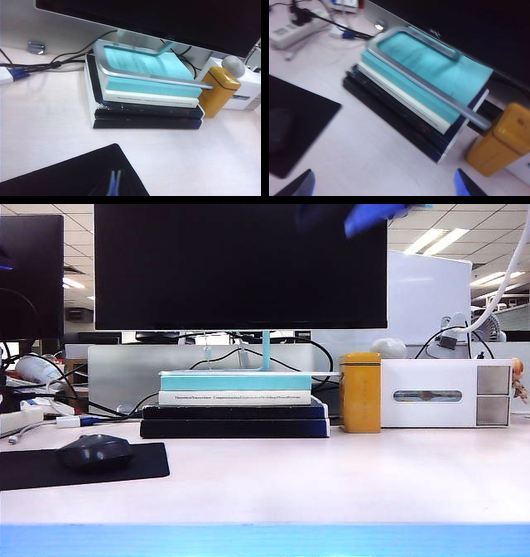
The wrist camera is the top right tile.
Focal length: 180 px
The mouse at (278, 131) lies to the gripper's left.
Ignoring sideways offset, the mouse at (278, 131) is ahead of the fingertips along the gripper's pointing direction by 19.0 cm.
